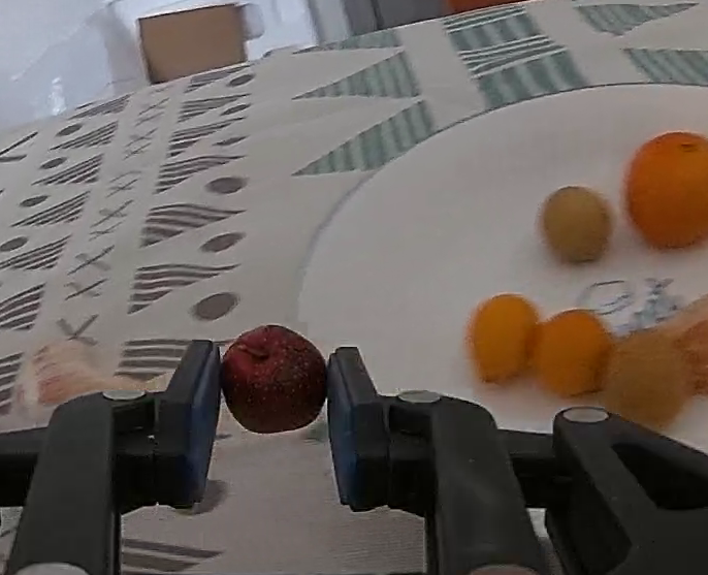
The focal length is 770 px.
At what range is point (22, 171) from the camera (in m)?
0.468

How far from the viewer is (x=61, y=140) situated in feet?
1.619

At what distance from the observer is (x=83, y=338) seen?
1.016 feet

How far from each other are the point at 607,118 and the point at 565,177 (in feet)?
0.101

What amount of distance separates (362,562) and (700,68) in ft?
0.986

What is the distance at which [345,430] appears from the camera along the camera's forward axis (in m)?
0.106

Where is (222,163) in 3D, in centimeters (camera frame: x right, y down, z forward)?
(-7.0, -6.6, 40.2)

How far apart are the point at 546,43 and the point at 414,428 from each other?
1.239ft

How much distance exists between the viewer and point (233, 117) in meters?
0.449

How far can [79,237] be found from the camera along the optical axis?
1.232 ft

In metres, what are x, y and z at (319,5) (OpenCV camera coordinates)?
(-0.073, -0.639, 1.672)

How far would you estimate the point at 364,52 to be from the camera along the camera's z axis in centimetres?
48.0

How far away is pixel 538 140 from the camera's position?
294 mm

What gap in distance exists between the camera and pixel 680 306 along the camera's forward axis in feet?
0.791

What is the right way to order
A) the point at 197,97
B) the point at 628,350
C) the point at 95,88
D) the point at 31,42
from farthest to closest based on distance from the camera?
the point at 31,42, the point at 95,88, the point at 197,97, the point at 628,350

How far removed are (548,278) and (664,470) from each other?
19.0 centimetres

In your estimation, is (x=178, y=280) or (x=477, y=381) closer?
(x=477, y=381)

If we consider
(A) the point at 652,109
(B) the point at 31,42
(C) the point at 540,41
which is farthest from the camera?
(B) the point at 31,42

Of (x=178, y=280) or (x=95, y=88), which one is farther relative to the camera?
(x=95, y=88)

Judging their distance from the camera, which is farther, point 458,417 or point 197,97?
point 197,97

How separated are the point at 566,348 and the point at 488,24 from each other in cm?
31.7

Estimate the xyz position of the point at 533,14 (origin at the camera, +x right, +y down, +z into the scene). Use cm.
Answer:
(11.9, -17.2, 46.7)

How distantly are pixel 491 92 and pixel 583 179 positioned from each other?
4.66 inches
